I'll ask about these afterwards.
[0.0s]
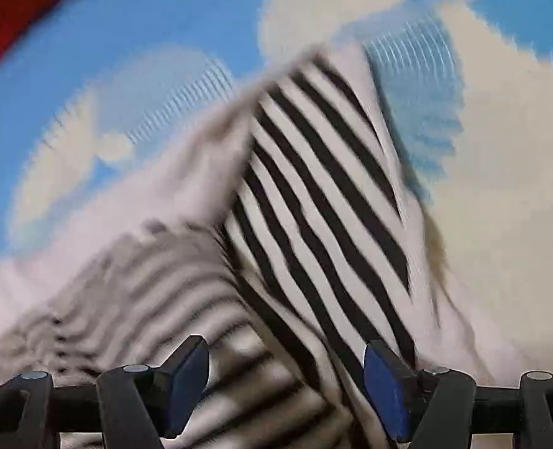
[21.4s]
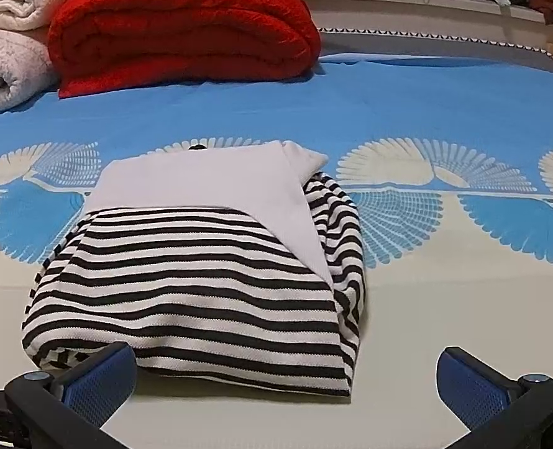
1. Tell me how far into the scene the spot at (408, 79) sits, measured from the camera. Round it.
0.96 metres
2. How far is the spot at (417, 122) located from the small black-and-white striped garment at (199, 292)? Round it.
0.57 metres
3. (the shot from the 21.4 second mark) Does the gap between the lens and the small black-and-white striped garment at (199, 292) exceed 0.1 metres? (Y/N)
Y
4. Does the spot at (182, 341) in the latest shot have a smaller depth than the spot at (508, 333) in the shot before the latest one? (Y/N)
N
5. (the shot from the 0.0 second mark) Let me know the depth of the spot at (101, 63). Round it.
0.47 metres
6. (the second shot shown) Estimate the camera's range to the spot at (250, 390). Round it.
0.32 metres
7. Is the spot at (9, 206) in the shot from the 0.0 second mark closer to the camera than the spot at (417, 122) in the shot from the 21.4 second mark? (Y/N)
Y
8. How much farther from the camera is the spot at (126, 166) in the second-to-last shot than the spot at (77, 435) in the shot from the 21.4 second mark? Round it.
0.30 metres
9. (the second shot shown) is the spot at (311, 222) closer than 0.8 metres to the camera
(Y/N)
Y
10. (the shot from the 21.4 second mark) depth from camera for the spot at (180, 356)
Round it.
0.31 metres
